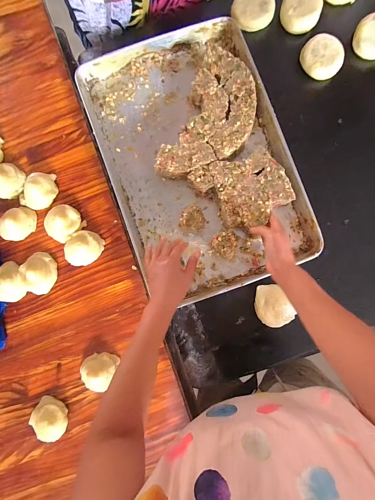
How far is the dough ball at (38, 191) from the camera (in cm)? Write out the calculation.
Opposite edges: (20, 194), (58, 194)
Physical size ≈ 8.6 cm
Size in pixels = 58 − 20 = 38 px
Focal length ≈ 230 px
Distance from the camera = focal length × physical size / size in pixels = 230 × 8.6 / 38 = 52.1 cm
